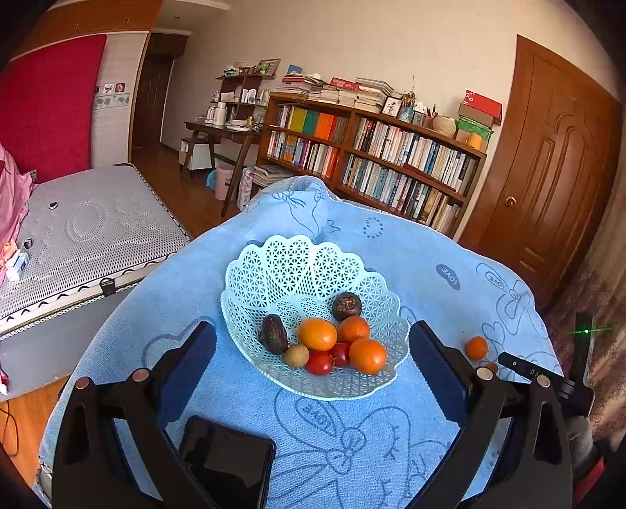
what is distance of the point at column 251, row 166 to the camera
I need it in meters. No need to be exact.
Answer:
Approx. 2.06 m
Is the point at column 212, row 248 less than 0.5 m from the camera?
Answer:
Yes
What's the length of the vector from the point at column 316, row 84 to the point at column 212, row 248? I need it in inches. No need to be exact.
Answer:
Approx. 64 in
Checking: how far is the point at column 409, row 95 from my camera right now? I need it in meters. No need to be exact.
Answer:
Approx. 1.08 m
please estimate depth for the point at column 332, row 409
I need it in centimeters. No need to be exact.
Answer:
Approx. 20 cm
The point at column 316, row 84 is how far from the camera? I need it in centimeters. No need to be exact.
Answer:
Approx. 138 cm
